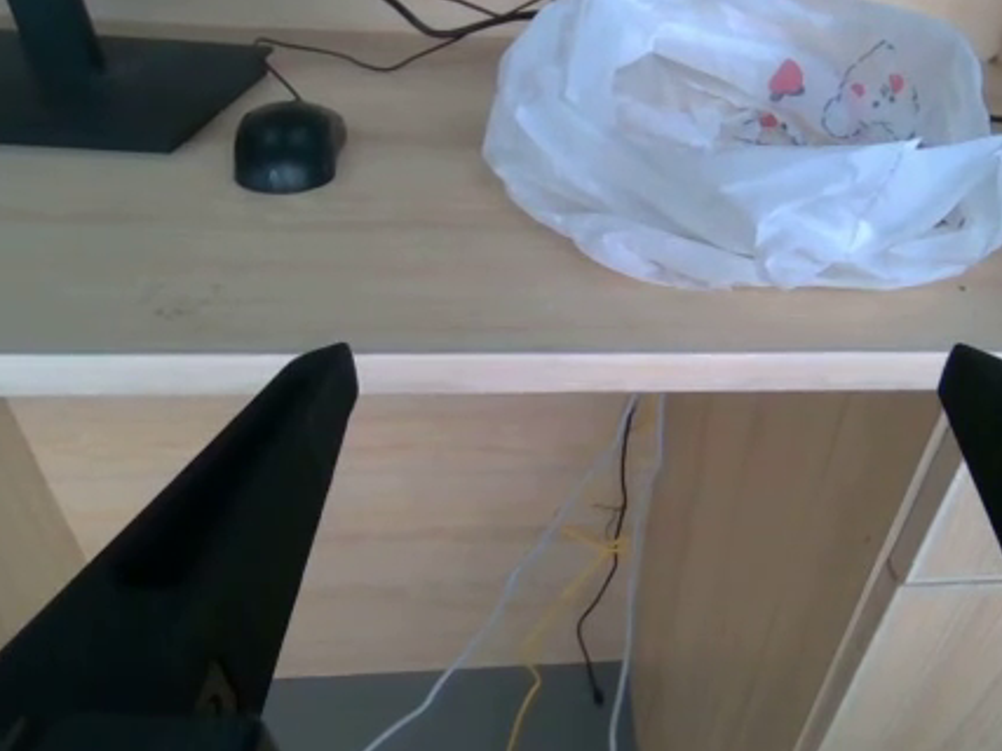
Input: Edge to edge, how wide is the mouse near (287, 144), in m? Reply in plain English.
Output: The real-world width of the mouse near (287, 144) is close to 0.053 m.
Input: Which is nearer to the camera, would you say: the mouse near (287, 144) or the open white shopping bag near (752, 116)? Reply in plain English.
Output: When the mouse near (287, 144) and the open white shopping bag near (752, 116) are compared by distance to the camera, the closer is the mouse.
